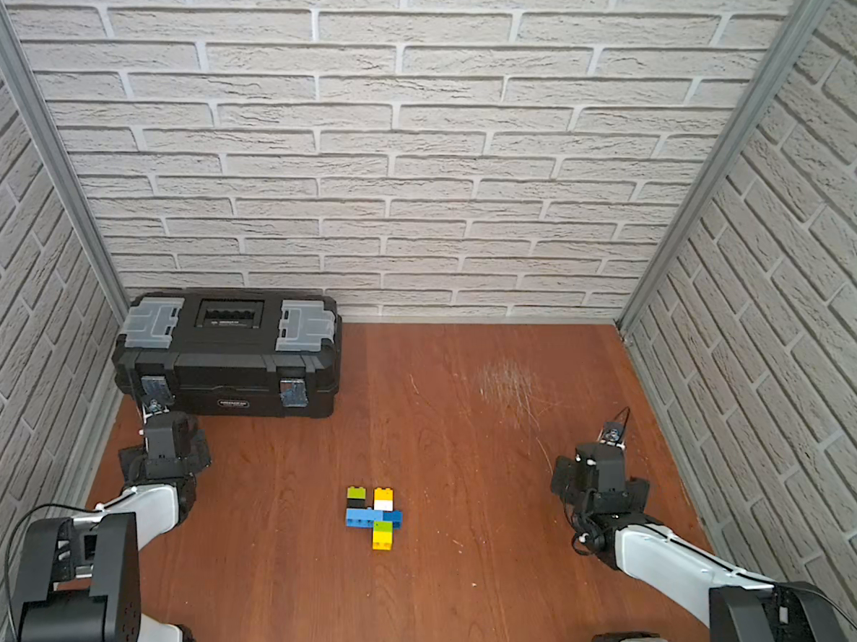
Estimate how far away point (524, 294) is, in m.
1.215
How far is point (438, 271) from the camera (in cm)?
117.3
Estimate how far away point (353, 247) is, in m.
1.121
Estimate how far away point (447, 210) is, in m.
1.054
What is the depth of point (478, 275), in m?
1.185
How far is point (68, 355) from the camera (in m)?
1.019
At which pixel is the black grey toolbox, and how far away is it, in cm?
(178, 353), 92.1 cm
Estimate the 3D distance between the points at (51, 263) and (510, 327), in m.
0.964
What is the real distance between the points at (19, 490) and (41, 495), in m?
0.070
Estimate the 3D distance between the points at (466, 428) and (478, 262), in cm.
37.2
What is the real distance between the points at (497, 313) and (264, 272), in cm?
56.1
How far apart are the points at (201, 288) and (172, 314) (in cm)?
23.4
